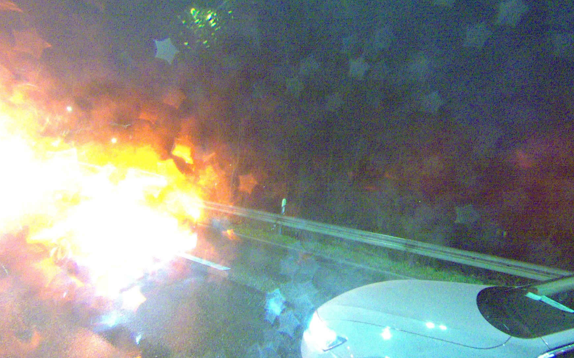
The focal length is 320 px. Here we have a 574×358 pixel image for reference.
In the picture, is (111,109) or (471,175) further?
(111,109)

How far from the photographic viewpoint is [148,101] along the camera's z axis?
127 feet

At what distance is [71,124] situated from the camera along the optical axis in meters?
34.2

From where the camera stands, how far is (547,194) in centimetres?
1155

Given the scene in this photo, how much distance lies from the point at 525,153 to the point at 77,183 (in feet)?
50.0

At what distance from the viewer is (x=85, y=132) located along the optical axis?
119 ft

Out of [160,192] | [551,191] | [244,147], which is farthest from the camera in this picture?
[244,147]

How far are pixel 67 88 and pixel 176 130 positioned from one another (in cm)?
2607

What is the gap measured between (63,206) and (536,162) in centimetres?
1576

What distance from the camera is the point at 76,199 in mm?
4526

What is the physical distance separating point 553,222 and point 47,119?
4141cm

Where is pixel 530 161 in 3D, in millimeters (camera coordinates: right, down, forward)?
(10062, -701, 13042)

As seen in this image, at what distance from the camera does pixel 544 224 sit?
1208cm

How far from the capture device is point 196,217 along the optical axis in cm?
535

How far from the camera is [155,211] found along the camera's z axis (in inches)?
183

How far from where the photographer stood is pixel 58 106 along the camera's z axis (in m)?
33.9

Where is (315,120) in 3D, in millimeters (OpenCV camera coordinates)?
(1174, -2306, 13331)

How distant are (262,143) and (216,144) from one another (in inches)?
106

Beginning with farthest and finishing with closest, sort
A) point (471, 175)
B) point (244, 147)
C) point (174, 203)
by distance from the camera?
point (471, 175) > point (244, 147) > point (174, 203)

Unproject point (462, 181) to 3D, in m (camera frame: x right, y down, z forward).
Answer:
(13.18, 0.20, 23.80)

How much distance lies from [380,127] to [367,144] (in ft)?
3.94

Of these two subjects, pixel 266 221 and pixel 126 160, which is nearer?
pixel 266 221
